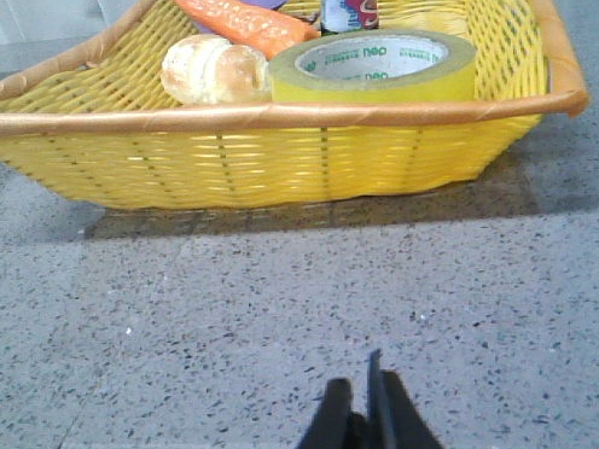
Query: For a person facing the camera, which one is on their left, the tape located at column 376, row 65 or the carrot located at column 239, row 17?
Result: The tape.
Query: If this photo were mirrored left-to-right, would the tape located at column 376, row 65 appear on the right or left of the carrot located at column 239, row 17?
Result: Left.
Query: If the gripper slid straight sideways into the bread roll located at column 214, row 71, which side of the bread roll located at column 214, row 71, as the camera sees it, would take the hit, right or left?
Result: Right.
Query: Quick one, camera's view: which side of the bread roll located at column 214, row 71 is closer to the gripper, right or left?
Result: Right.
